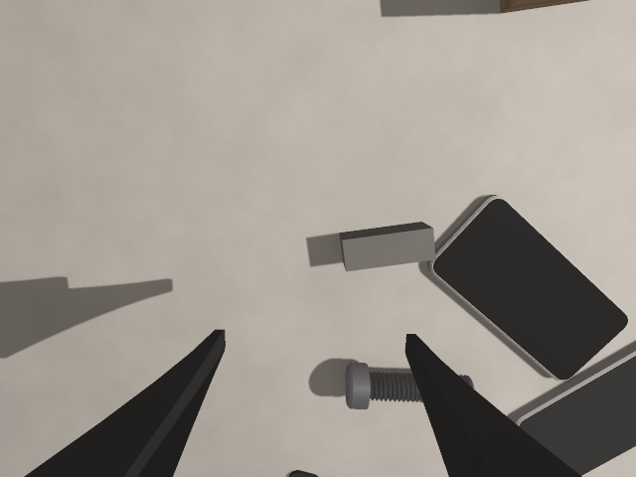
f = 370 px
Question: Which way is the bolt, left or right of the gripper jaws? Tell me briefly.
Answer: Hmm, right.

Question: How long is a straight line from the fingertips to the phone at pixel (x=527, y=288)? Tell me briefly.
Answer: Distance is 0.194m.

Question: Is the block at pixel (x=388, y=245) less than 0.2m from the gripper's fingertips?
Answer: Yes

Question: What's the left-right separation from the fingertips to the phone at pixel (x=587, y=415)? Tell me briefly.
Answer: Approximately 0.207m to the right.

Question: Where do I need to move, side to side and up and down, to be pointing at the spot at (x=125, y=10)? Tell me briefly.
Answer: Adjust 0.117m to the left and 0.149m up.

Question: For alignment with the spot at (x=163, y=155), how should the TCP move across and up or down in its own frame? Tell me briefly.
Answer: Correction is 0.102m to the left and 0.063m up.

